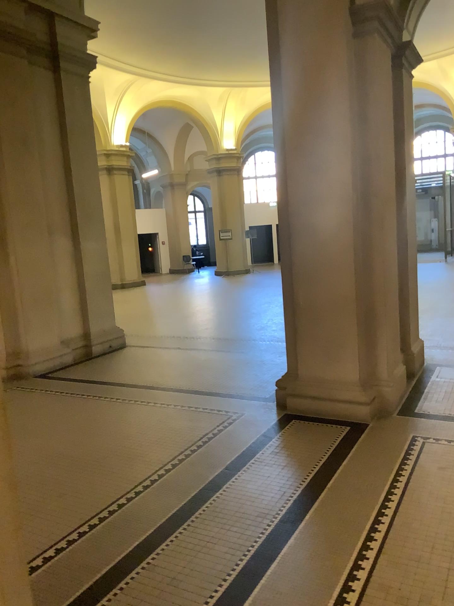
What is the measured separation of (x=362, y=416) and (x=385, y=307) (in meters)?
0.91

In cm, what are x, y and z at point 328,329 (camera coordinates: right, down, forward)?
(86, 27, 419)

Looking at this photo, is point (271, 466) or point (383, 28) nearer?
point (271, 466)

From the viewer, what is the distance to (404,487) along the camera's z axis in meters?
2.95

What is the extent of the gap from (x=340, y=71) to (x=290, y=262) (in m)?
1.54

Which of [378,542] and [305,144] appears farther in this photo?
[305,144]

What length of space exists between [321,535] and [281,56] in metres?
3.47

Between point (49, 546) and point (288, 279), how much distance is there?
266 cm

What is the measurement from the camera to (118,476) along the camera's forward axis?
338 cm

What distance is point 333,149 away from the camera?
396cm

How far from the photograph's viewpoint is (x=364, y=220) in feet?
13.2

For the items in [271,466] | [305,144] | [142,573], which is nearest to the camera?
[142,573]

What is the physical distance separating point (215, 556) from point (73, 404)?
2880mm

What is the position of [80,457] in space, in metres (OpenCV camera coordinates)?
(-1.08, 1.19, 3.74)

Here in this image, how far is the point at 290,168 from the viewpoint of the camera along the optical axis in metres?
4.13

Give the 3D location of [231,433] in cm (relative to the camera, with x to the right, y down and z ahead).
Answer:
(5, 108, 398)

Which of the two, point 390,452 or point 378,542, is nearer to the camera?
point 378,542

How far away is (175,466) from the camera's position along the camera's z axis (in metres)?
3.47

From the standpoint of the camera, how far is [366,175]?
399 cm

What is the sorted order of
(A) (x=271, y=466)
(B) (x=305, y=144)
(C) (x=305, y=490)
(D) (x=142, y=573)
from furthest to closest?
1. (B) (x=305, y=144)
2. (A) (x=271, y=466)
3. (C) (x=305, y=490)
4. (D) (x=142, y=573)

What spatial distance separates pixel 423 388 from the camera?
15.2 feet

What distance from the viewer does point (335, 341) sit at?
13.7ft

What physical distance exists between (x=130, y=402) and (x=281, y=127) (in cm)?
289
